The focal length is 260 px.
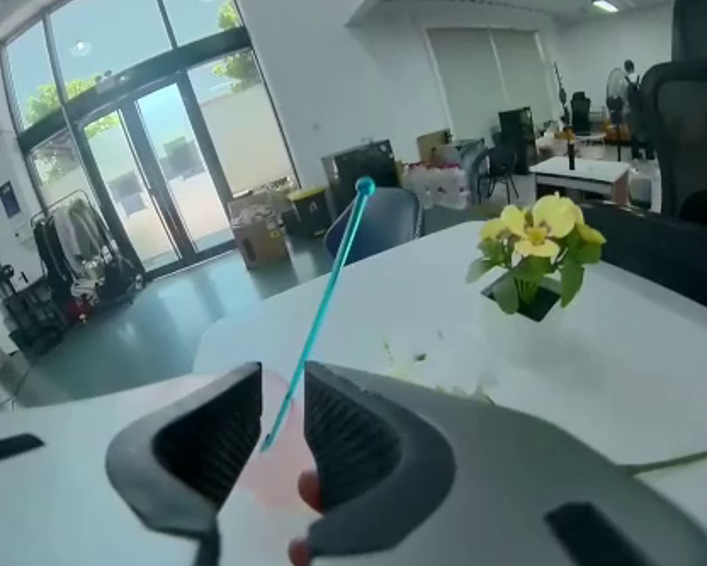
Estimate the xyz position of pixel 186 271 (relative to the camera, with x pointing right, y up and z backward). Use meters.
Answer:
(-2.091, 0.096, -2.784)

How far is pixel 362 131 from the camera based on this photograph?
2832 mm

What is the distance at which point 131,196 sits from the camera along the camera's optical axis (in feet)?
7.405

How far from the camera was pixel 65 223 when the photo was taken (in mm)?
1613

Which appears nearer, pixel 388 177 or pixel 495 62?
pixel 388 177

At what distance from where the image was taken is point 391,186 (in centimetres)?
242.3

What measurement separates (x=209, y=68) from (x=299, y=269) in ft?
8.765

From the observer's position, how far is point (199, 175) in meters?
2.536

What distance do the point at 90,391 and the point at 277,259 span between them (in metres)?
2.105

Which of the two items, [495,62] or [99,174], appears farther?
[495,62]

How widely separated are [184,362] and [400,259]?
1.782 meters

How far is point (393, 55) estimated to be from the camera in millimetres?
2565

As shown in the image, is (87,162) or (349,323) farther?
(87,162)

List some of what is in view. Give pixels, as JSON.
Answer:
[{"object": "star stick", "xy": [327, 284]}]

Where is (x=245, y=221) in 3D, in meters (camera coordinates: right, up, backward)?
(-1.054, 0.596, -2.319)

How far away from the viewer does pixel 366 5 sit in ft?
6.064

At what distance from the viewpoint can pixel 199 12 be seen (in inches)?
64.92

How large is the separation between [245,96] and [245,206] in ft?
4.684
